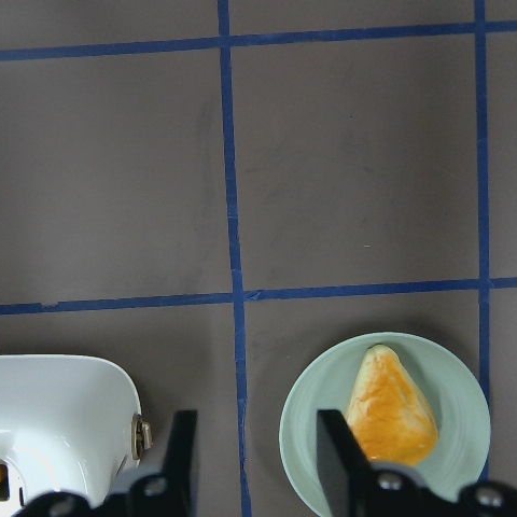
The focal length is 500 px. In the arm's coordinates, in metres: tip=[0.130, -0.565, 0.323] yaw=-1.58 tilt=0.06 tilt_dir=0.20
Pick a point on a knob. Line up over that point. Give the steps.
Knob: pixel (140, 434)
Spot straight below the gripper: (238, 308)
Offset right in the picture: about -0.090 m
Offset up in the picture: about -0.107 m
Picture right, in the arm's axes = (cos(yaw), sin(yaw)) = (cos(-1.58), sin(-1.58)) = (-0.009, -1.000)
Picture up, in the arm's axes = (-sin(yaw), cos(yaw)) = (1.000, -0.009)
Move = offset right * picture right + offset up * picture up = -0.090 * (-0.009, -1.000) + (-0.107) * (1.000, -0.009) = (-0.106, 0.091) m
New position = tip + move = (0.130, -0.565) + (-0.106, 0.091) = (0.024, -0.474) m
Length of the move = sqrt((-0.106)^2 + 0.091^2) = 0.140 m
Lined up to begin with (within 0.02 m)? 0.140 >= 0.02, so no
